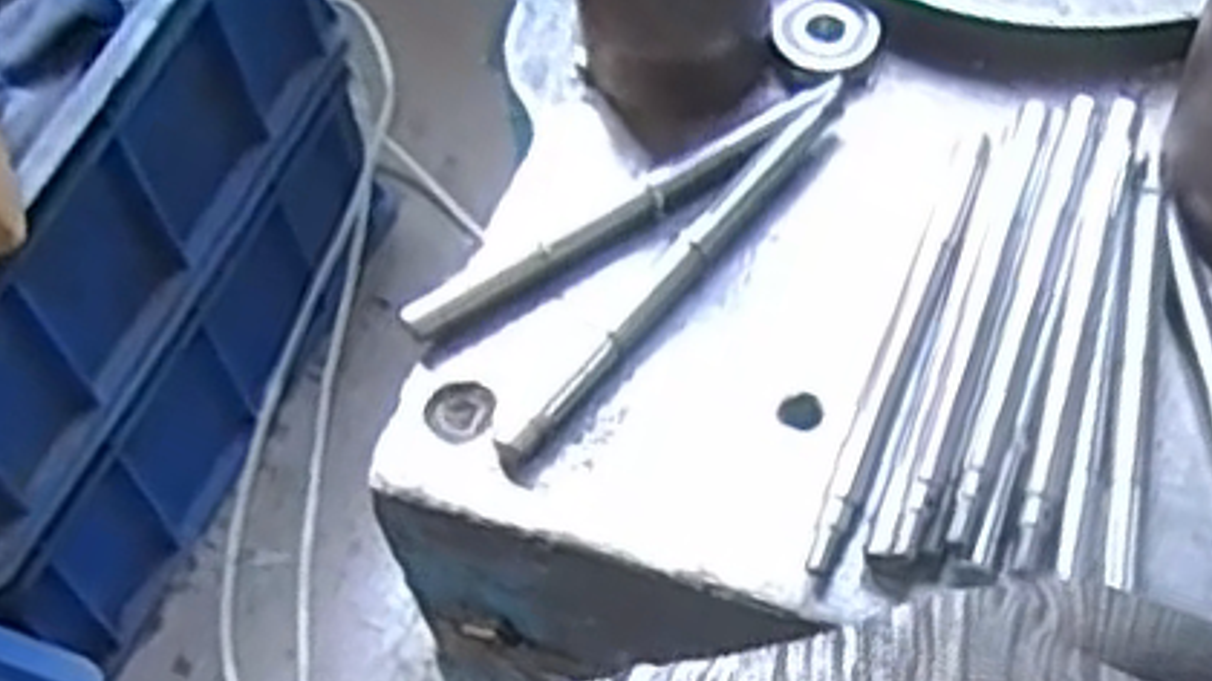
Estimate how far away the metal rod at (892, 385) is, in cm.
48.6
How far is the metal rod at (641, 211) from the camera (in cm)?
50.7
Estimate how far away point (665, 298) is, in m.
0.493
